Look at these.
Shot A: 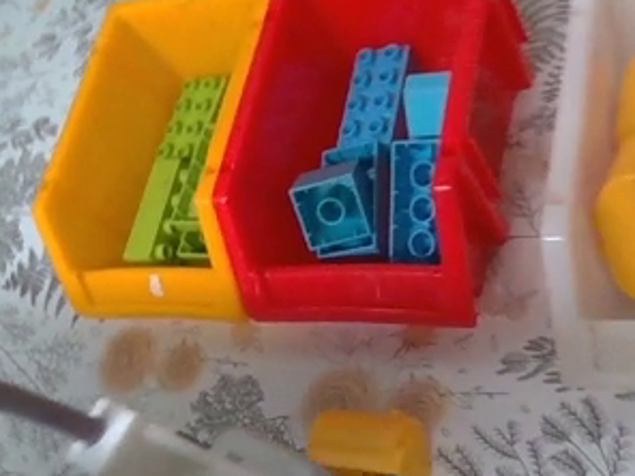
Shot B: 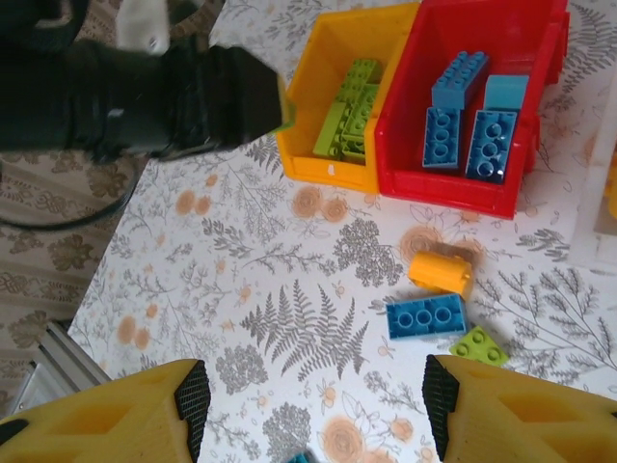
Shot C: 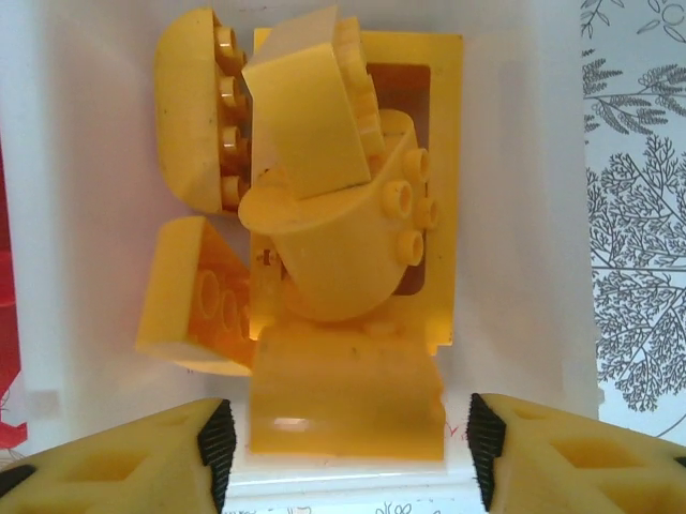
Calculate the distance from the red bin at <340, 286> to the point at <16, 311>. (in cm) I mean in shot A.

26.8 cm

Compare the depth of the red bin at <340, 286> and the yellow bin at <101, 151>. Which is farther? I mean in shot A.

The yellow bin

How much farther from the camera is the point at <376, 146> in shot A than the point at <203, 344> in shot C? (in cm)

33.2 cm

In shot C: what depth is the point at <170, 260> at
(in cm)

10.3 cm

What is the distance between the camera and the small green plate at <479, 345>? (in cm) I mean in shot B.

29.1 cm

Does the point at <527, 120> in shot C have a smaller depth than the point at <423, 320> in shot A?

Yes

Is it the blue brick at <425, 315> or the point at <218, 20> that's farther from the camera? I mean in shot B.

The point at <218, 20>

